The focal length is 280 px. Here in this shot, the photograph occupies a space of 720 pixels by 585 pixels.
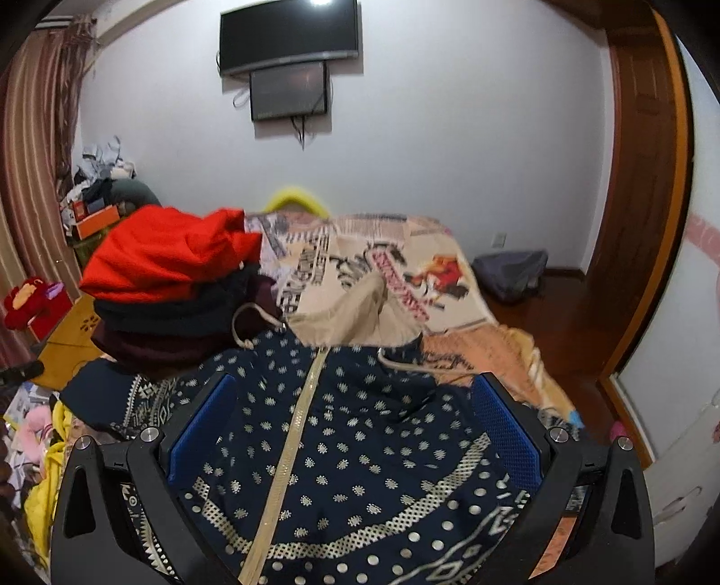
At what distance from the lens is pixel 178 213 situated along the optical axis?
412 millimetres

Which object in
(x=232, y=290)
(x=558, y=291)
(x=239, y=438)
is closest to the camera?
(x=239, y=438)

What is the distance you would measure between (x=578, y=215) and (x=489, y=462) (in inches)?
77.08

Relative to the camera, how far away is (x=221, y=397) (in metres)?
0.097

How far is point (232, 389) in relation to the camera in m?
0.107

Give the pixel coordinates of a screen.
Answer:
(288, 35)

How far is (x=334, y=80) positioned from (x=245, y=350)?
1.328 meters

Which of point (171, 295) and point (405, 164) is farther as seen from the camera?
point (405, 164)

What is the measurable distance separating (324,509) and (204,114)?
167.2 cm

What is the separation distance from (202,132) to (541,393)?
1719mm

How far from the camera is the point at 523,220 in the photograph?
4.624 feet

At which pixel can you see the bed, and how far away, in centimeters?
[405, 269], 64.2 centimeters

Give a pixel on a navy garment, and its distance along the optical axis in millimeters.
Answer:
(360,450), 236 millimeters

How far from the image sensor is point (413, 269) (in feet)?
2.117

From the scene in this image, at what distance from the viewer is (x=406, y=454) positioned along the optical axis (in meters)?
0.223

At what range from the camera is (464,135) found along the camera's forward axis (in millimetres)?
1165

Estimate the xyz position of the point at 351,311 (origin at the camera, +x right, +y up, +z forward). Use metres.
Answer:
(0.000, -0.015, 0.395)

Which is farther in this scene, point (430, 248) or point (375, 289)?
point (430, 248)

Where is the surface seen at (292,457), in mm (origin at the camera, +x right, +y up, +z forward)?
(-55, -148, 229)

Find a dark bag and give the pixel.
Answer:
(513, 269)

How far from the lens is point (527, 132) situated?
43.14 inches
